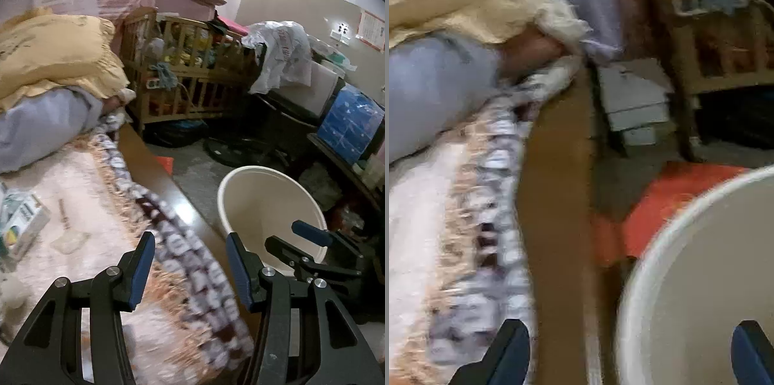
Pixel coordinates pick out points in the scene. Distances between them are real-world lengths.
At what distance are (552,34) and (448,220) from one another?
30.2 centimetres

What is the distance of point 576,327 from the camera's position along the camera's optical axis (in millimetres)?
220

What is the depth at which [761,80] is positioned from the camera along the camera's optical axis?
944 mm

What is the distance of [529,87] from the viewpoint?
0.486 m

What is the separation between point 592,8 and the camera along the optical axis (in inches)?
28.04

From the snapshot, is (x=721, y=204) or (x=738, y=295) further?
(x=738, y=295)

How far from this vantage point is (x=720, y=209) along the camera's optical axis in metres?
0.271

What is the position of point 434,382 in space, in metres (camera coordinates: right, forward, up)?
(-0.086, 0.196, -0.105)

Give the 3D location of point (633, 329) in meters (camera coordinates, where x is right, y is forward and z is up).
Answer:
(0.027, 0.207, -0.075)

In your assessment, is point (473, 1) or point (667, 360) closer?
point (667, 360)

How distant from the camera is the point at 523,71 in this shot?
505 millimetres

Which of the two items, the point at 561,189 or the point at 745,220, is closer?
the point at 745,220

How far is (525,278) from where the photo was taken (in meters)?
0.246

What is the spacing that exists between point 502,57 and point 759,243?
0.359 m

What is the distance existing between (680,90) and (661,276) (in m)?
0.875

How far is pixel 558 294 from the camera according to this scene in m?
0.245

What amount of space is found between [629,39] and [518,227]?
1284mm

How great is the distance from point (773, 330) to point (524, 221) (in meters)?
0.264

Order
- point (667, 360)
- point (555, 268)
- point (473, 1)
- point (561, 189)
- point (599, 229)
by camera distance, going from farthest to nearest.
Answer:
point (473, 1)
point (561, 189)
point (599, 229)
point (555, 268)
point (667, 360)

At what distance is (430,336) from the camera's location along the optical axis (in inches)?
8.83

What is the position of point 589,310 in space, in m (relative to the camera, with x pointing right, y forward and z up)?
(0.004, 0.229, -0.070)

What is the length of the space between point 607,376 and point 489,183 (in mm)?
217

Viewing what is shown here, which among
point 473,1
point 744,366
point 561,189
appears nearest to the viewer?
point 744,366
